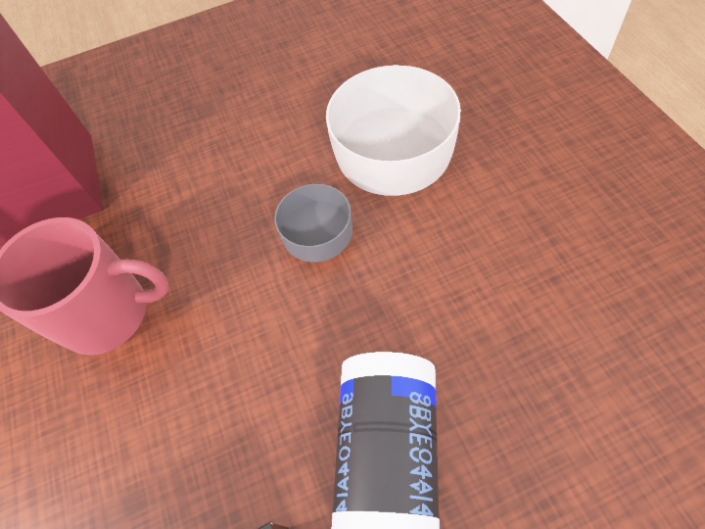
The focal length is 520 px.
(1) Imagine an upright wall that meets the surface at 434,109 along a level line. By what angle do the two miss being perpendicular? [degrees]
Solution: 83
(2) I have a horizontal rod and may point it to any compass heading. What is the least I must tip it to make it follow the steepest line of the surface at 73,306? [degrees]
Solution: 90
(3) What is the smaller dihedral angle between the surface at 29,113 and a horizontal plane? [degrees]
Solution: 90
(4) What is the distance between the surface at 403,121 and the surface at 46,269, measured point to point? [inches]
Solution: 13.4
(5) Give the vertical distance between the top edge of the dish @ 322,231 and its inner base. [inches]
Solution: 0.9
